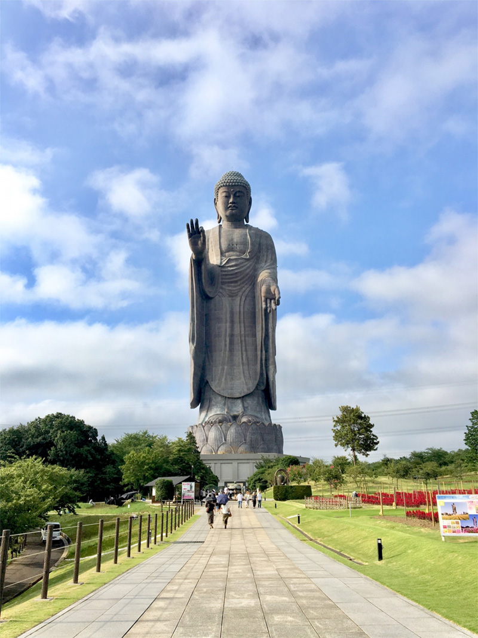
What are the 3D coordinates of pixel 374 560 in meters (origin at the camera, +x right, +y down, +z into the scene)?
(2.77, 4.93, 11.22)

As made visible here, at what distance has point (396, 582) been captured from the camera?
8.55 m

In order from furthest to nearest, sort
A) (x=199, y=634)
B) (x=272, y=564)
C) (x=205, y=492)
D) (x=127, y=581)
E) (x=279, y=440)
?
1. (x=279, y=440)
2. (x=205, y=492)
3. (x=272, y=564)
4. (x=127, y=581)
5. (x=199, y=634)

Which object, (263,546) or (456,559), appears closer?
(456,559)

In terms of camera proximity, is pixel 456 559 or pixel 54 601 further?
pixel 456 559

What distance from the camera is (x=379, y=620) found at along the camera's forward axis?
6141 millimetres

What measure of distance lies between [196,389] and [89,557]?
40423 mm

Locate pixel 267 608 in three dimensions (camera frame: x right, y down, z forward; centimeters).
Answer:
(35, 354, 673)

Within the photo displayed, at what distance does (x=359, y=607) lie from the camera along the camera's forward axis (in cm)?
678

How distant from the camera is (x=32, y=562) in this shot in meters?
21.3

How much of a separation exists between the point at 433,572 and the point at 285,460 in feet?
144

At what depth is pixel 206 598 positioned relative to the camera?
24.3 feet

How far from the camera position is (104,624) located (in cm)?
614

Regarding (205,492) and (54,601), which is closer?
(54,601)

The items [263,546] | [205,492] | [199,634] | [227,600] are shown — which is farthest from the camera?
[205,492]

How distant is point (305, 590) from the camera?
7.83 metres

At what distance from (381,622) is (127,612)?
297cm

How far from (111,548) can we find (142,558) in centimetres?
983

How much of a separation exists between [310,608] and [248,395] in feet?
167

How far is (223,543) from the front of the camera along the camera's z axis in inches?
583

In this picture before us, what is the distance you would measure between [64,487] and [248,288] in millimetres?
31005

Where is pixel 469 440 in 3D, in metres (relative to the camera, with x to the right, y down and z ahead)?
(23.34, 12.26, 55.56)

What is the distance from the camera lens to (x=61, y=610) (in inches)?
272
